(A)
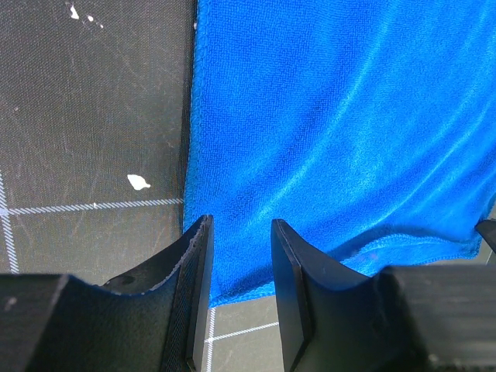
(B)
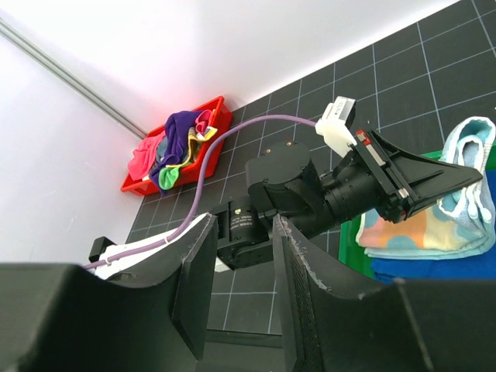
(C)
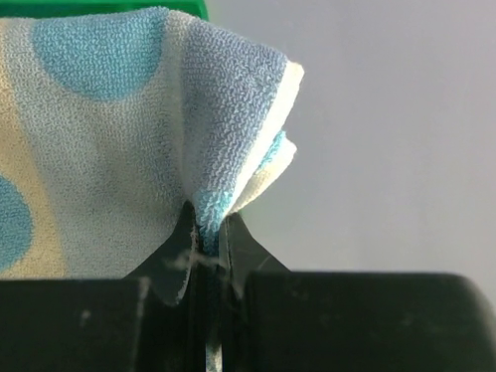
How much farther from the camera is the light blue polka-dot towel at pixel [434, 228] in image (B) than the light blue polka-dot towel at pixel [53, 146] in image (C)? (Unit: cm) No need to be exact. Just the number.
26

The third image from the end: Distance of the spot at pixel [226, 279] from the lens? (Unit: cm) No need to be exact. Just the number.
19

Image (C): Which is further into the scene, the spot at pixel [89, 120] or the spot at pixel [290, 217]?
spot at pixel [290, 217]

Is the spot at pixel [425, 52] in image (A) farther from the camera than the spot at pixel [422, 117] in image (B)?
no

